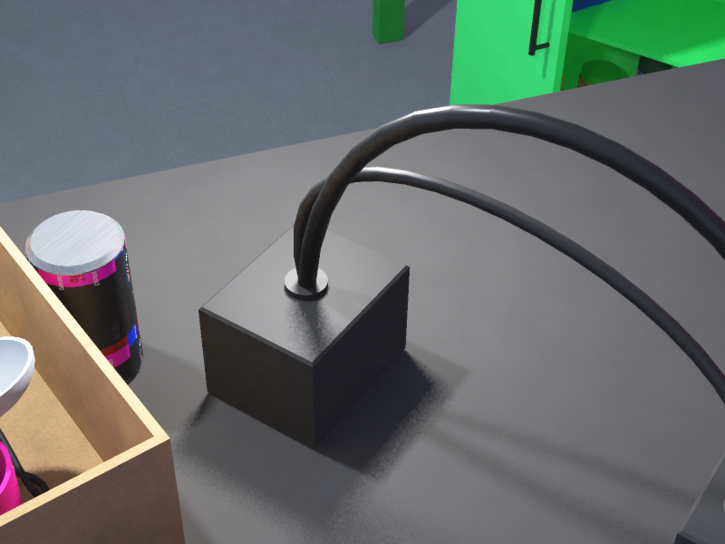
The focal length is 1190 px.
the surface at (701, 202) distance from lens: 0.60 metres
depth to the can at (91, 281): 0.79 metres
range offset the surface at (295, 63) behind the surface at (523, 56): 0.90 metres
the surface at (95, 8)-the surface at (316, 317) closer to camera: the surface at (316, 317)
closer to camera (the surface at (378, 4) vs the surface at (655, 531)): the surface at (655, 531)
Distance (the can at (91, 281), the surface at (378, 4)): 2.22 metres
